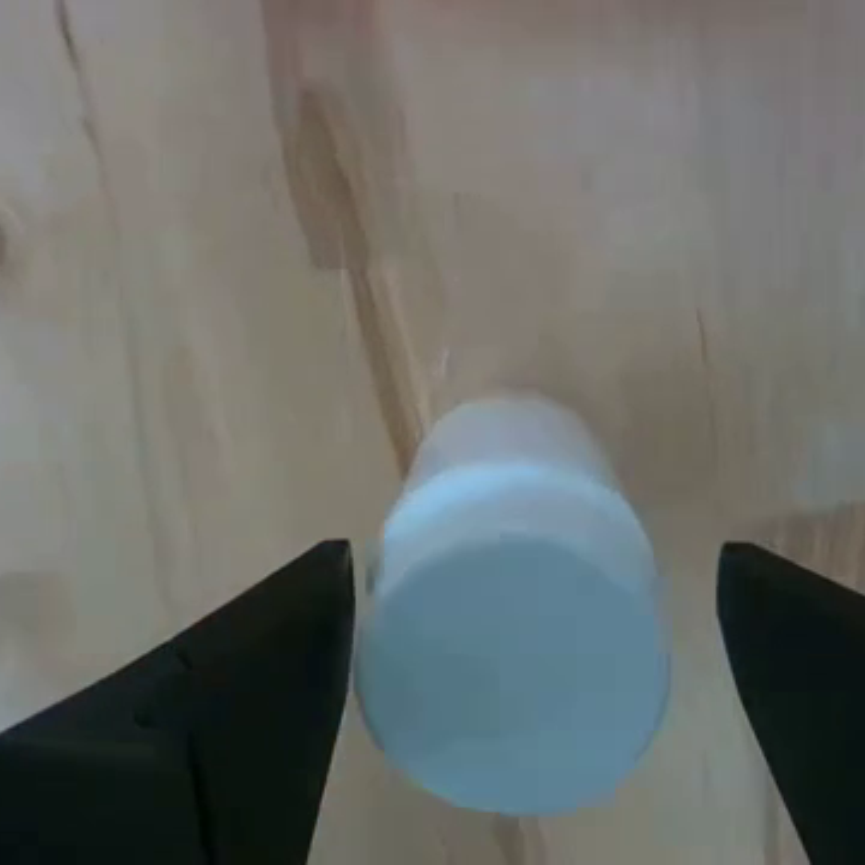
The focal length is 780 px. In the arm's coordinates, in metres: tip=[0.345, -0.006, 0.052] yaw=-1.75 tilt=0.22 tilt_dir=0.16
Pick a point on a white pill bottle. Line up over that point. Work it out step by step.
White pill bottle: at (510, 611)
Where the gripper would land: (540, 575)
Error right in the picture ≈ -0.004 m
Error up in the picture ≈ 0.004 m
Picture right, in the arm's axes = (cos(yaw), sin(yaw)) = (cos(-1.75), sin(-1.75)) = (-0.178, -0.984)
Picture up, in the arm's axes = (-sin(yaw), cos(yaw)) = (0.984, -0.178)
Move = error right · picture right + error up · picture up = -0.004 · (-0.178, -0.984) + 0.004 · (0.984, -0.178) = (0.005, 0.003) m
New position = tip + move = (0.345, -0.006) + (0.005, 0.003) = (0.350, -0.003) m
Distance to move = √(0.005² + 0.003²) = 0.006 m
Lined up to begin with (within 0.02 m)? 0.006 < 0.02, so yes
